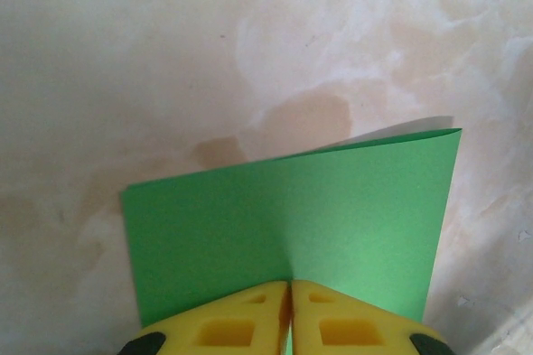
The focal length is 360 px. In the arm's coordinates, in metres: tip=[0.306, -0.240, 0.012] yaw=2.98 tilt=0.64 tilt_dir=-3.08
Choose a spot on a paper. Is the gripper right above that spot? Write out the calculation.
Paper: pixel (289, 209)
Spot straight below the gripper: (286, 297)
Offset right in the picture ≈ 0.000 m
Offset up in the picture ≈ 0.026 m
Picture right, in the arm's axes = (cos(yaw), sin(yaw)) = (cos(2.98), sin(2.98)) = (-0.987, 0.161)
Picture up, in the arm's axes = (-sin(yaw), cos(yaw)) = (-0.161, -0.987)
Move = offset right * picture right + offset up * picture up = 0.000 * (-0.987, 0.161) + 0.026 * (-0.161, -0.987) = (-0.004, -0.026) m
Target = tip + move = (0.306, -0.240) + (-0.004, -0.026) = (0.302, -0.266) m
Distance to move = sqrt((-0.004)^2 + (-0.026)^2) = 0.026 m
Lined up (within 0.02 m)? 0.026 >= 0.02, so no
